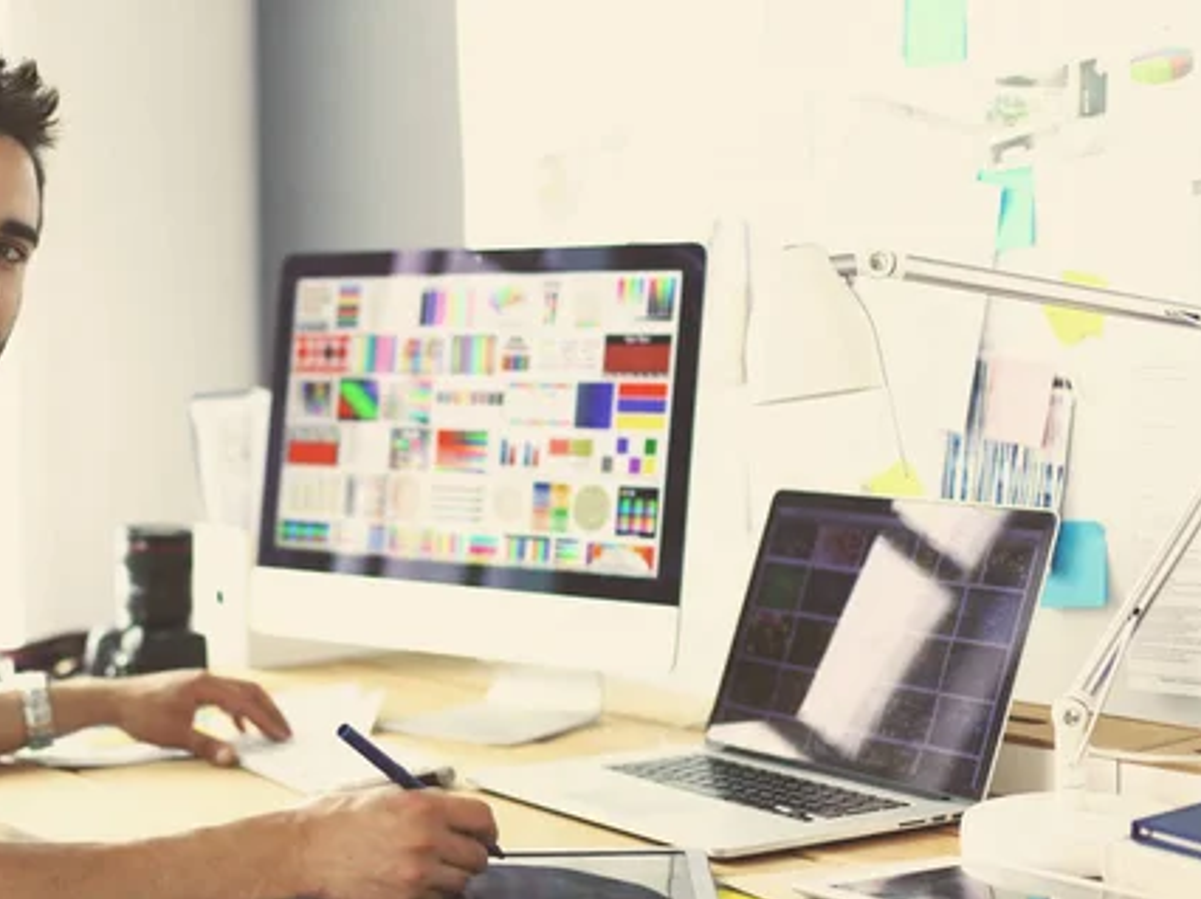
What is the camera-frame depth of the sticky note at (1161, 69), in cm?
181.0
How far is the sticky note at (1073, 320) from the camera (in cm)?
190.1
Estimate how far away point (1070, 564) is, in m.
1.922
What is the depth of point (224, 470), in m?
2.508
